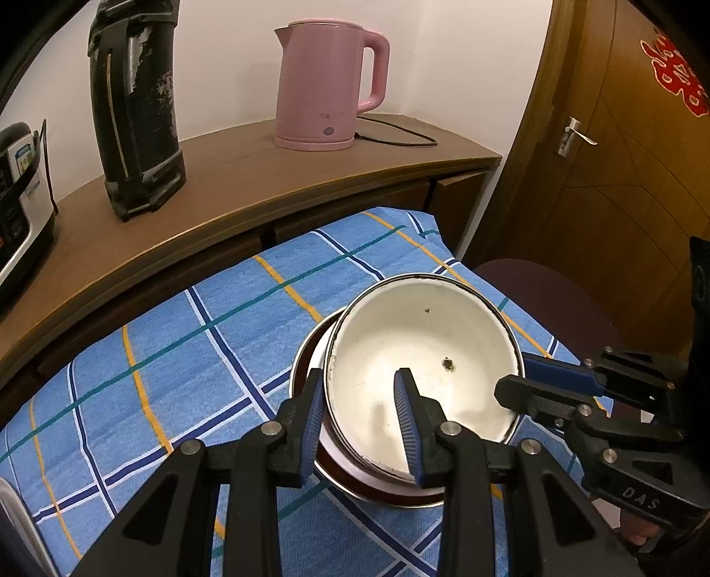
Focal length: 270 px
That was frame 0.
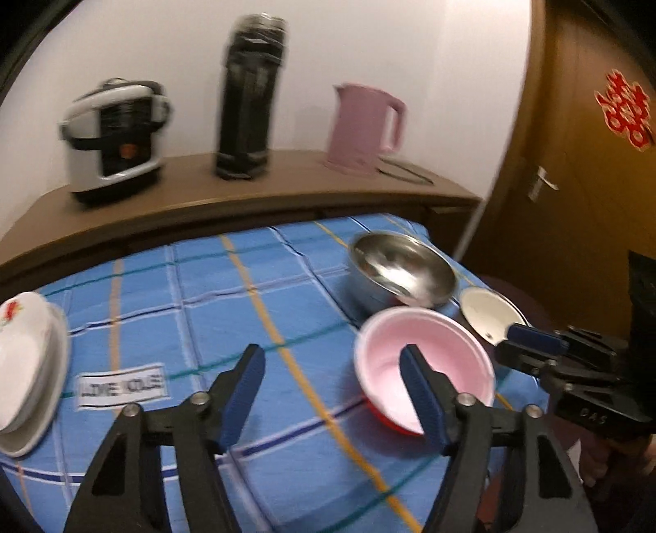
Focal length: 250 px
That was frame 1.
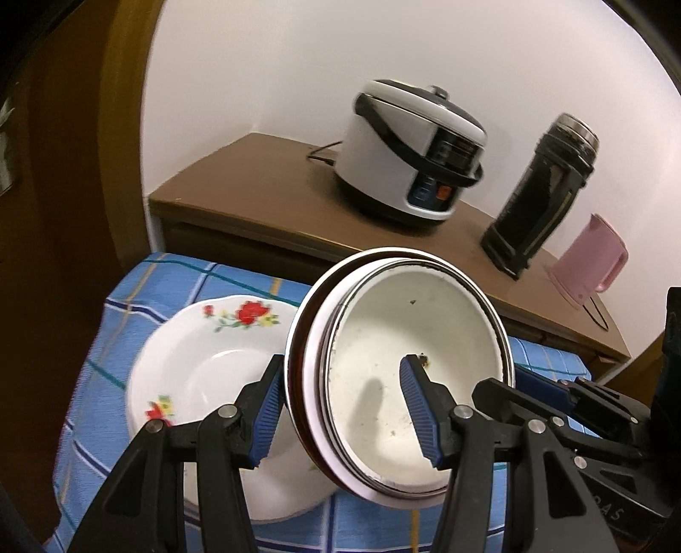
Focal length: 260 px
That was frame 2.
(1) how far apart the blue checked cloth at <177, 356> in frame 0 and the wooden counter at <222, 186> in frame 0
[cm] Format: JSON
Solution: {"estimate_cm": 20.7}
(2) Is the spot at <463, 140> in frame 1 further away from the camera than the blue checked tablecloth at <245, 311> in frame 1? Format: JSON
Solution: {"estimate": true}
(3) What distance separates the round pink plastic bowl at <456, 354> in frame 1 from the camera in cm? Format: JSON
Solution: {"estimate_cm": 20.1}
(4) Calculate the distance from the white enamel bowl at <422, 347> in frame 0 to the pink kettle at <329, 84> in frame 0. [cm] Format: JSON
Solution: {"estimate_cm": 39.1}
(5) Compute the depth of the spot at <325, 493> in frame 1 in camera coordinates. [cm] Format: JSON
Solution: {"estimate_cm": 12.4}
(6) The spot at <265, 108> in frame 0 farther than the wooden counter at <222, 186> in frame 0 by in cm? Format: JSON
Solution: {"estimate_cm": 22.1}
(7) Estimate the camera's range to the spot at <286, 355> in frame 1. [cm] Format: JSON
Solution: {"estimate_cm": 21.0}
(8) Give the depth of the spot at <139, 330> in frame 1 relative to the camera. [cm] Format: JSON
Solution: {"estimate_cm": 18.7}
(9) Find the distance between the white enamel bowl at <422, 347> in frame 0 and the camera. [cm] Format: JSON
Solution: {"estimate_cm": 17.2}
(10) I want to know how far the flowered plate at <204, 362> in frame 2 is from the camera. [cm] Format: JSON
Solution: {"estimate_cm": 19.6}
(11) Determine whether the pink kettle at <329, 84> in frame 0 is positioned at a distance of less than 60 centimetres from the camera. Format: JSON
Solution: {"estimate": true}
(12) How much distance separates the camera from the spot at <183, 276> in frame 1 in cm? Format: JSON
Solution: {"estimate_cm": 25.5}
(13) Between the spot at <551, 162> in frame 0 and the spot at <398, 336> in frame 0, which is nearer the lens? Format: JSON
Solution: {"estimate": "spot at <398, 336> in frame 0"}
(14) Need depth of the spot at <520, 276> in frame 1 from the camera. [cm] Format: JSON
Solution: {"estimate_cm": 87.6}
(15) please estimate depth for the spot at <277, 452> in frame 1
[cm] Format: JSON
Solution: {"estimate_cm": 14.3}
